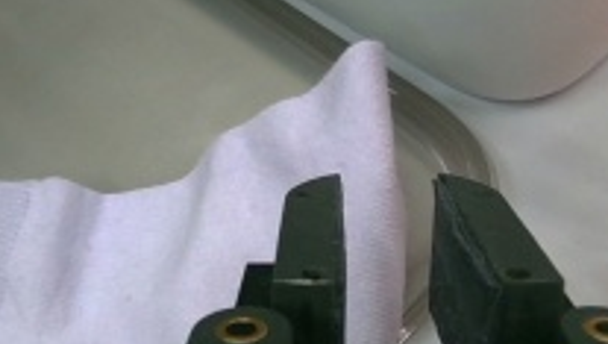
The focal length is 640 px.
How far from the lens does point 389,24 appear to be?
0.595ft

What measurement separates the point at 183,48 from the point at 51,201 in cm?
6.9

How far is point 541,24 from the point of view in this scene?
0.149 meters

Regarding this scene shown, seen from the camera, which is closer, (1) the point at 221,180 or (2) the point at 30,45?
(1) the point at 221,180

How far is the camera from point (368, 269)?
114 millimetres

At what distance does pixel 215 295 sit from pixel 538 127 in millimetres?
98

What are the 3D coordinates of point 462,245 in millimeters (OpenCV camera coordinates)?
(22, 10, 86)

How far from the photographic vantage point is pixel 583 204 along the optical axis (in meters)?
0.157

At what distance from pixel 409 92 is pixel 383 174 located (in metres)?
0.060

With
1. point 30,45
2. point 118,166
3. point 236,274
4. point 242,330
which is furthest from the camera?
point 30,45

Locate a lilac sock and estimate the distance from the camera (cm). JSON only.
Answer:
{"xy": [154, 263], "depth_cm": 15.7}

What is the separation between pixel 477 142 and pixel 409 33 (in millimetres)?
36

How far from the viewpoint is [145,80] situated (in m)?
0.204

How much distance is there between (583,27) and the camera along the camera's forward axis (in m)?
0.155

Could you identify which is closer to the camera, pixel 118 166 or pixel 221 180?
pixel 221 180

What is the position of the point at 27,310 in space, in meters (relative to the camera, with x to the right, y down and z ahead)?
(-0.066, 0.033, 0.156)

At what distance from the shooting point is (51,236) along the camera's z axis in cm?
16.4

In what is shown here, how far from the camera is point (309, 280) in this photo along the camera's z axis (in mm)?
74
